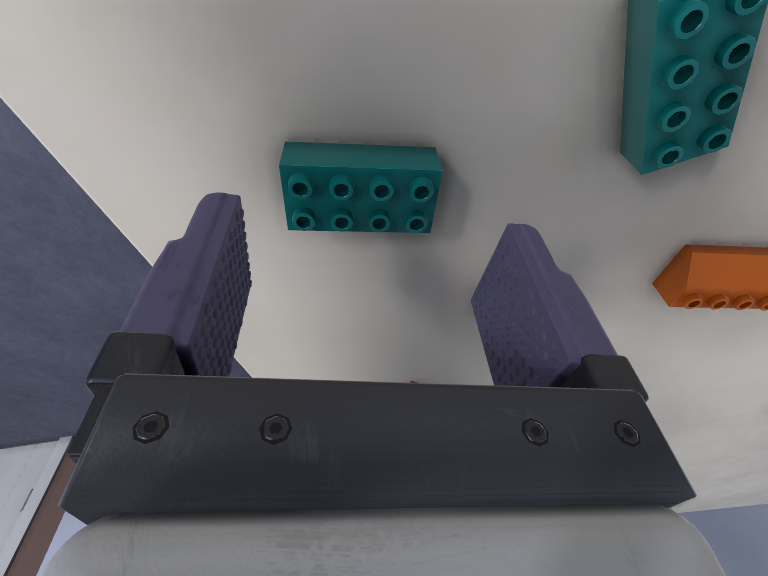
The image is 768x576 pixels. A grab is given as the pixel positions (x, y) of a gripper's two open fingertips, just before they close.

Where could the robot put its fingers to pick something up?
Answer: [[264, 134], [443, 219]]

